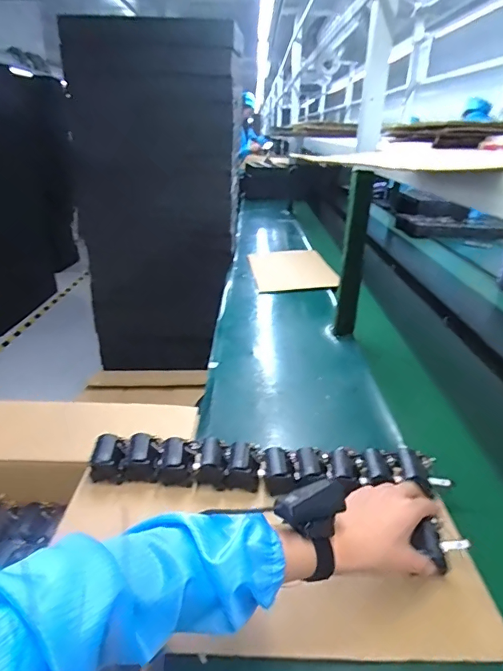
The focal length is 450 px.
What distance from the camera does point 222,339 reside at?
1.19 m

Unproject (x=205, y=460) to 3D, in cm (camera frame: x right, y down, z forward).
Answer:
(-6.6, 18.0, 64.9)

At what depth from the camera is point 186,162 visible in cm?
164.6

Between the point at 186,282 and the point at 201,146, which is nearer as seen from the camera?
the point at 201,146

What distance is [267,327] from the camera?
2.17m

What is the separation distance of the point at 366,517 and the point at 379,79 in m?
0.84

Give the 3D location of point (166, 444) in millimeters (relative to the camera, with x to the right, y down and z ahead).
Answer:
(-129, 166, 689)

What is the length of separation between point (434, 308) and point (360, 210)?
21.54 inches

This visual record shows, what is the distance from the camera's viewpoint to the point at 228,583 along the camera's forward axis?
0.39 m

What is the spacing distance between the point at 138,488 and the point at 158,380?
140.3 centimetres

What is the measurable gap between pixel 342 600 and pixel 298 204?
241.5 centimetres

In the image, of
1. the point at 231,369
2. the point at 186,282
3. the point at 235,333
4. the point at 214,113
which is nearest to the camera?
the point at 231,369

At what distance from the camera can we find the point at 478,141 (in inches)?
38.87

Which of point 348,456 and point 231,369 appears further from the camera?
point 231,369

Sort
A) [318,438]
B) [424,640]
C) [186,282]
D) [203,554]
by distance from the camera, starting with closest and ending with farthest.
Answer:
[203,554]
[424,640]
[318,438]
[186,282]

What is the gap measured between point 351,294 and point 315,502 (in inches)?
28.33

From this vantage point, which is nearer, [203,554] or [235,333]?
[203,554]

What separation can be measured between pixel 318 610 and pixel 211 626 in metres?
0.14

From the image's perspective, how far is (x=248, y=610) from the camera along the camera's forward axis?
0.43m

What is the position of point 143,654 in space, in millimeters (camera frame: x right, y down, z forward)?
(-88, 259, 368)

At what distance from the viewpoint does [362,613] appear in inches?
19.89

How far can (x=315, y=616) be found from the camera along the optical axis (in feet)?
1.63

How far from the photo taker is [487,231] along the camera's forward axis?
7.570ft
